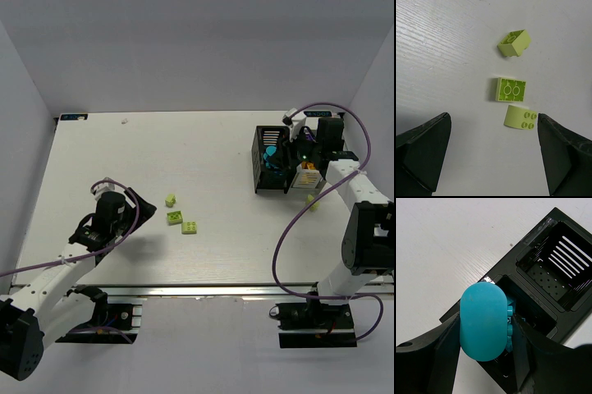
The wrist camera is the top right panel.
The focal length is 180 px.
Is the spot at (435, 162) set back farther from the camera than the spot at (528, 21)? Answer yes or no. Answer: no
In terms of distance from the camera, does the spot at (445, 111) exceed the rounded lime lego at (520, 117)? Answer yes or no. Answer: no
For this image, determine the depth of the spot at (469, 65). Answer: roughly 23.5 cm
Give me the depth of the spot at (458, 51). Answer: roughly 22.4 cm
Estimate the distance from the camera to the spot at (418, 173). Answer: roughly 9.4 cm
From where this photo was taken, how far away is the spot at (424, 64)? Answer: roughly 20.4 cm
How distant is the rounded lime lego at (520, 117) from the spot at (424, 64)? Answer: roughly 15.5 cm
